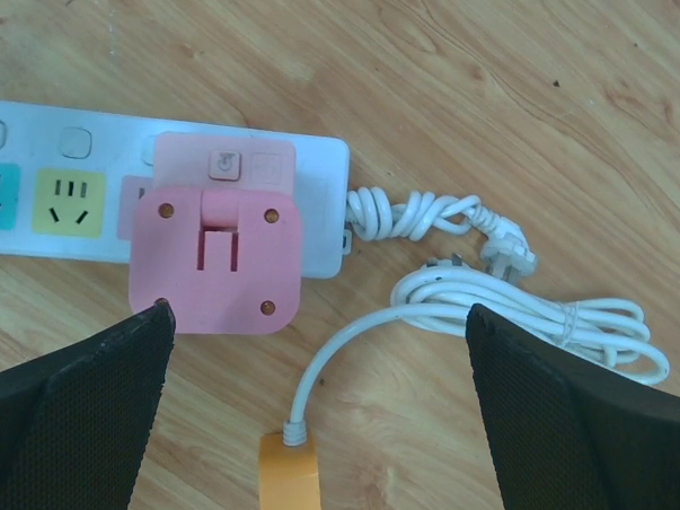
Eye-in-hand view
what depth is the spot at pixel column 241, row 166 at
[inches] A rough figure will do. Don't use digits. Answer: eight inches
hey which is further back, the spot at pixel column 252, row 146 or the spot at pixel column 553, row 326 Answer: the spot at pixel column 553, row 326
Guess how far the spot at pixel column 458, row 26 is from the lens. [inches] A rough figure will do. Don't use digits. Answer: twelve inches
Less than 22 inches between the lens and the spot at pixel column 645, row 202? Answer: yes
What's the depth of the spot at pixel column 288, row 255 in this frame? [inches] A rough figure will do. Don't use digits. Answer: seven inches
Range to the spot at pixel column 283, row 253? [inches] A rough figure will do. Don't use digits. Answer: seven inches
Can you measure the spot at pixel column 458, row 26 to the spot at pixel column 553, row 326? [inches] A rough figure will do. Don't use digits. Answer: eight inches
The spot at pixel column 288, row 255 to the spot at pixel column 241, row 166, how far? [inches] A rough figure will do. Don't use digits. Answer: two inches
